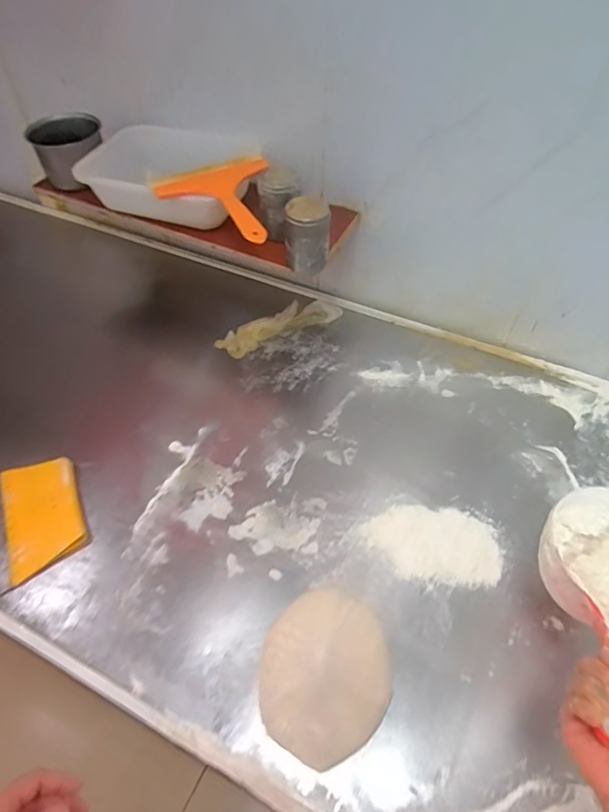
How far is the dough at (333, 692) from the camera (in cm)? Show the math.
Edge pixels: (322, 588), (322, 772)
Actual size ≈ 21.4 cm
Apparent size = 772 - 588 = 184 px
Focal length ≈ 500 px
Depth = focal length · actual size / apparent size = 500 · 21.4 / 184 = 58.2 cm
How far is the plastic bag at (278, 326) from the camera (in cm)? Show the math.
Edge pixels: (218, 349), (332, 304)
Actual size ≈ 24.2 cm
Apparent size = √((332 - 218)² + (349 - 304)²) = 123 px
Depth = focal length · actual size / apparent size = 500 · 24.2 / 123 = 98.4 cm
